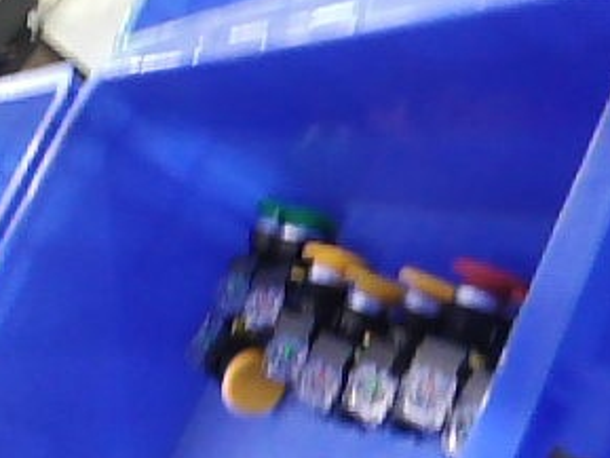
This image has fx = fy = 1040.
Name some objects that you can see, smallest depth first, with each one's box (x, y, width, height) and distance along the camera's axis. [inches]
small bottle with green cap: [342, 266, 114, 162]; 19.2 in
small bottle with green cap: [293, 270, 112, 142]; 20.4 in
small bottle with green cap: [266, 241, 99, 143]; 21.8 in

